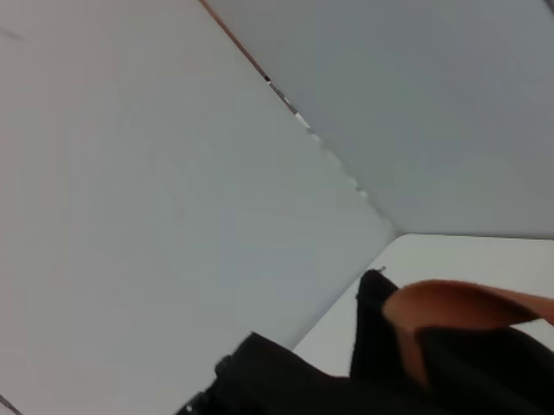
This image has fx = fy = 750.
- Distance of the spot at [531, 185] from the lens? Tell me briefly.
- 567 millimeters.
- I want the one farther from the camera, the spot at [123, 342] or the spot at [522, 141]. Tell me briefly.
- The spot at [123, 342] is farther.
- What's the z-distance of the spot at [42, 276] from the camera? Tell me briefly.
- I'd estimate 723 millimeters.
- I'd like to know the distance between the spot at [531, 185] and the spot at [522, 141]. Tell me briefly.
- About 49 millimeters.
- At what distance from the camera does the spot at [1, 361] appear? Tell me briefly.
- 717 millimeters, roughly.
